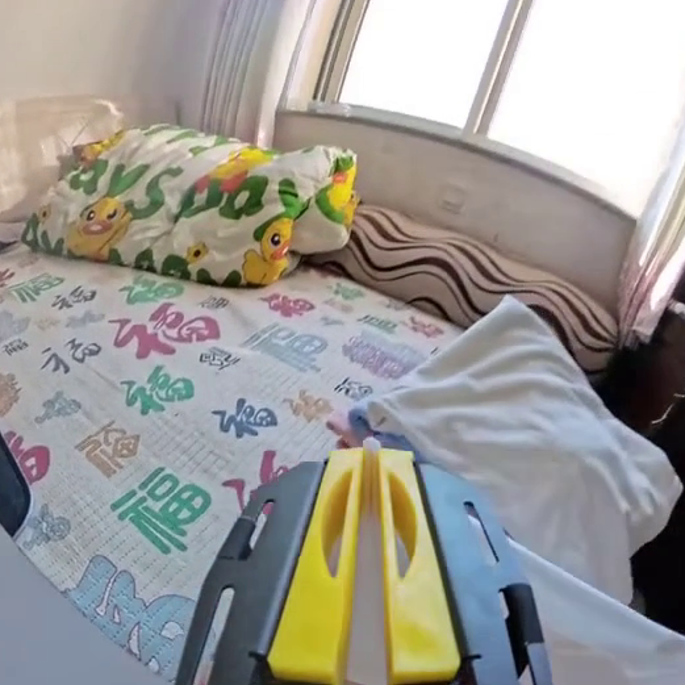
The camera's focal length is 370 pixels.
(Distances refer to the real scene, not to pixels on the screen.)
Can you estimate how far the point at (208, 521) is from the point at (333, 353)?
approx 531 millimetres
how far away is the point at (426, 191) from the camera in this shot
Somewhere near 1654 millimetres.
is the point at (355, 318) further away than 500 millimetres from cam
yes
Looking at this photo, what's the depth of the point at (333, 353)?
Roughly 896 millimetres.
